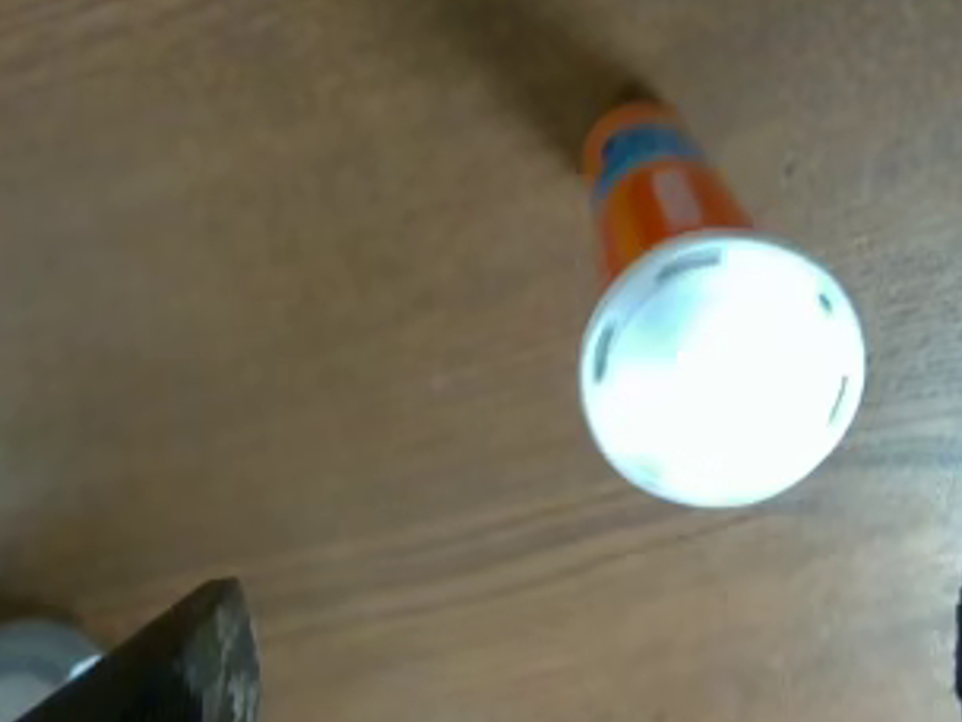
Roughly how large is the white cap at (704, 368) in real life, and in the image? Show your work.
Real size ≈ 3.4 cm
Opposite edges: (583, 368), (862, 368)
Size in the image = 862 − 583 = 279 px
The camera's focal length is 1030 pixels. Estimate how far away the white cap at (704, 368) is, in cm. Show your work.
Distance = focal length × real size / size in the image = 1030 × 3.4 / 279 = 12.6 cm
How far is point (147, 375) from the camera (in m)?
0.269
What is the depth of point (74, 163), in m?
0.253
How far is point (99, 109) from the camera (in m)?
0.249
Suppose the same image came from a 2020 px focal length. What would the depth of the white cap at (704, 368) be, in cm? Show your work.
Distance = focal length × real size / size in the image = 2020 × 3.4 / 279 = 24.6 cm
